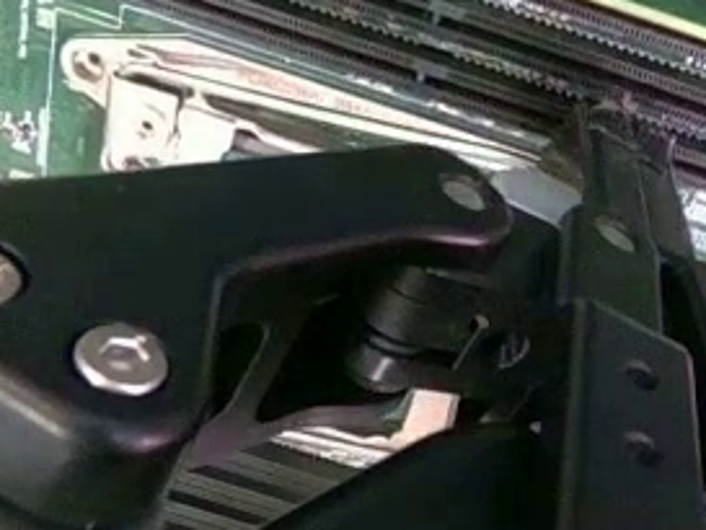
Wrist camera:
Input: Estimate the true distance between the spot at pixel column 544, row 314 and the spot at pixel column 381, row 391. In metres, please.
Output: Roughly 0.021 m in a straight line.
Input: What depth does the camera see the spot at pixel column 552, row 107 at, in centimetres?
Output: Estimated at 15.7 cm.
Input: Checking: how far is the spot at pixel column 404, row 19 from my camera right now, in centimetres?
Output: Looks like 15.4 cm.
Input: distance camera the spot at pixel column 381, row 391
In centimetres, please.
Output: The depth is 11.4 cm.
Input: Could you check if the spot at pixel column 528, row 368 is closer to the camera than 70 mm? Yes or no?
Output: no
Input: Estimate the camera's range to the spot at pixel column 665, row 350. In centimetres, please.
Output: 9.7 cm, roughly.
